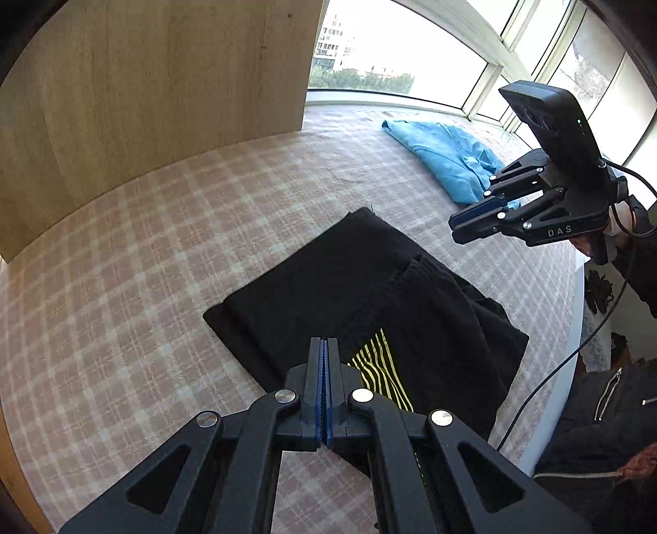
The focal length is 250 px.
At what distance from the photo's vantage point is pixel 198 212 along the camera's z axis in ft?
0.836

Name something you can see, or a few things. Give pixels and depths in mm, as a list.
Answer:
- blue garment (447, 159): 418 mm

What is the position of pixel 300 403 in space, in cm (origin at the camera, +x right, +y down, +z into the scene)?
(-0.8, 4.1, 7.5)

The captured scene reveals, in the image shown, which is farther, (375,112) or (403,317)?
(375,112)

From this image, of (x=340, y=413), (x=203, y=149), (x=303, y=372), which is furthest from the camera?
(x=203, y=149)

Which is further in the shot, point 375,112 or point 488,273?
point 375,112

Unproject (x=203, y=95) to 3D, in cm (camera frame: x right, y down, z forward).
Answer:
(-15.0, -22.6, 22.5)

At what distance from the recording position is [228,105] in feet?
0.849

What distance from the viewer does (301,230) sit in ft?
0.894

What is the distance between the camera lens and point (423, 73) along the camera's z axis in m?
0.620

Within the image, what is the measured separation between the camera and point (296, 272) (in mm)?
243

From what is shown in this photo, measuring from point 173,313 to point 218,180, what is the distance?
0.177 metres

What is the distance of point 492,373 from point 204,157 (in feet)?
1.473

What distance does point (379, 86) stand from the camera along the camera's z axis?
0.601 meters

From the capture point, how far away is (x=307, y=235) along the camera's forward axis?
0.271 m

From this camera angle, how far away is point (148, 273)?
0.689ft

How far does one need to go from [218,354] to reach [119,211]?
23.1cm

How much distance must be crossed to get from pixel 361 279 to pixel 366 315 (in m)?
0.039
